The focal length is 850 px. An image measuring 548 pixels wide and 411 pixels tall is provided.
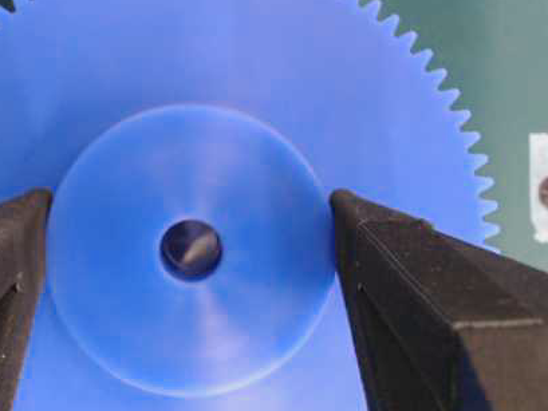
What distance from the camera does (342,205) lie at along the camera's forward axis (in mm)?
159

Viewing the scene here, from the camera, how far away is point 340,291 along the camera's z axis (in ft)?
0.529

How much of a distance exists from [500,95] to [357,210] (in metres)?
0.112

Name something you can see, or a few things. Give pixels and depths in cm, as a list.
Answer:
- shaft (190, 248): 15.6 cm
- small gear (202, 66): 16.2 cm

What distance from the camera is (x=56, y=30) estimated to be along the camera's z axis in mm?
158

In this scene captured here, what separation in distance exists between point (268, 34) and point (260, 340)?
58 mm

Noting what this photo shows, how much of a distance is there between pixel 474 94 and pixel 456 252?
13.0cm

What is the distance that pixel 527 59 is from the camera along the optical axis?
0.244 meters

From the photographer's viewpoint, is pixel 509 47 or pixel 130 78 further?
pixel 509 47

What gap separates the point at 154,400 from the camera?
16.4 cm

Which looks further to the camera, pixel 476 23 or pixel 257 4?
pixel 476 23

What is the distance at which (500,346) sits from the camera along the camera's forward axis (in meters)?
0.098

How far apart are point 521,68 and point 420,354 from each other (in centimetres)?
15.3

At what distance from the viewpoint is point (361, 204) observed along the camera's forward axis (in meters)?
0.156

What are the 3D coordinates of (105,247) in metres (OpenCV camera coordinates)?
(-0.030, 0.008, 0.153)

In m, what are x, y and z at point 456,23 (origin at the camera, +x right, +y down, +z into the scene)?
(0.051, -0.051, 0.241)

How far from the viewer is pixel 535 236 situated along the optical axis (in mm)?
256
